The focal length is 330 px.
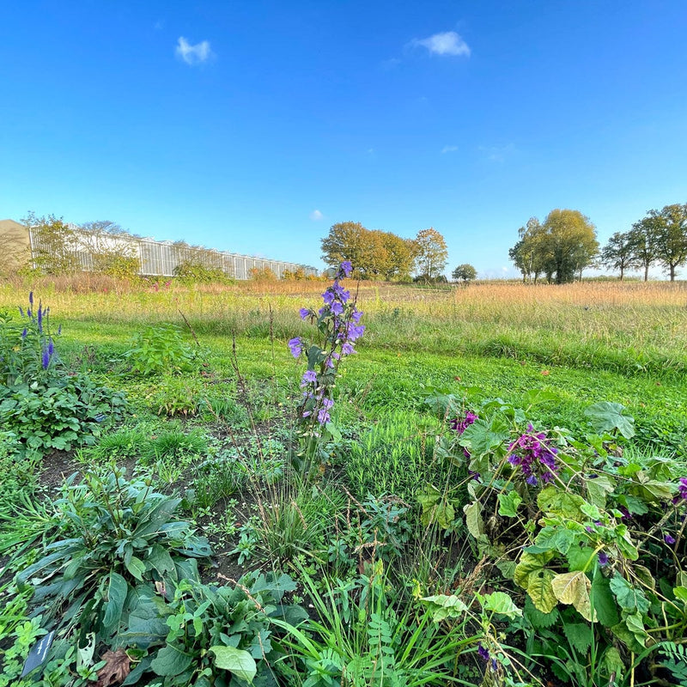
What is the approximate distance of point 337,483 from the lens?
1.82 meters

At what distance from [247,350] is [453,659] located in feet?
15.4

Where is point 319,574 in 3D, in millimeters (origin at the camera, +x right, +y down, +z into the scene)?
(-94, 921, 1331)

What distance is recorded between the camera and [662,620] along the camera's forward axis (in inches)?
39.8

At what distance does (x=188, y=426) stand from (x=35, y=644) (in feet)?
5.33

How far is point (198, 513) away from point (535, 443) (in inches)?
60.1

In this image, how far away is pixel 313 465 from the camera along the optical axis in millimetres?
1664

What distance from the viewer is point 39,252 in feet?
53.3

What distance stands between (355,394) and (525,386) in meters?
1.86

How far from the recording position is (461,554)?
1.38 meters

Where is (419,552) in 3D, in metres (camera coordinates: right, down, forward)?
(0.30, 0.81, 1.30)

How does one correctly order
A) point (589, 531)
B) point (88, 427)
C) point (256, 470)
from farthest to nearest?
point (88, 427) > point (256, 470) > point (589, 531)

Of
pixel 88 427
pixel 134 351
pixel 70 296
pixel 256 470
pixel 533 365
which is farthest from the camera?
pixel 70 296

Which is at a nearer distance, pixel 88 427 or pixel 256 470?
pixel 256 470

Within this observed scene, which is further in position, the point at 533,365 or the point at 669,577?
the point at 533,365

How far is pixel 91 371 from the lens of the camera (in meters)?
3.62

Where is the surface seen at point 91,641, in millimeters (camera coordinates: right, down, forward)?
(-778, 921, 1032)

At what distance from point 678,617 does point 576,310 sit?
777 centimetres

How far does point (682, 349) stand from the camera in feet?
14.9

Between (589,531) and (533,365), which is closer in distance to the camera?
(589,531)

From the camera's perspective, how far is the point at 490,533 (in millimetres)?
1323

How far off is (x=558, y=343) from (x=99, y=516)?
5594mm
